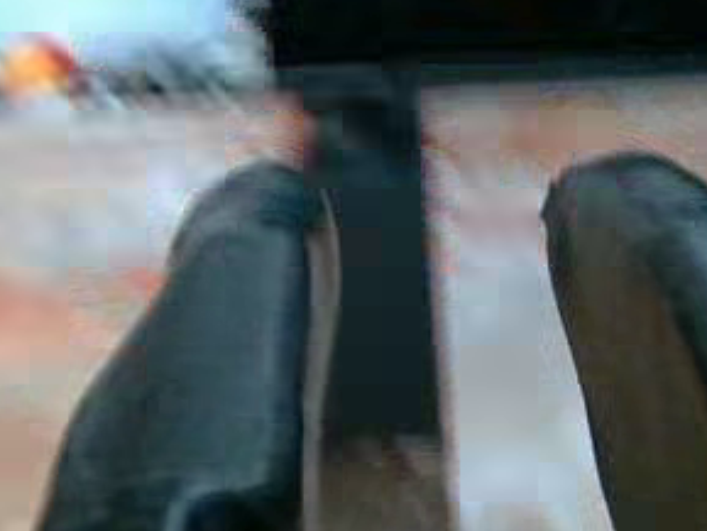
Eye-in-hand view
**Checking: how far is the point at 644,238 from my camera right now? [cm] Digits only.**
7.9

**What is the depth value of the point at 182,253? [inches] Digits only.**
3.0

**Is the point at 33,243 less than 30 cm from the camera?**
no

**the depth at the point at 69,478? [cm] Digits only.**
6.9

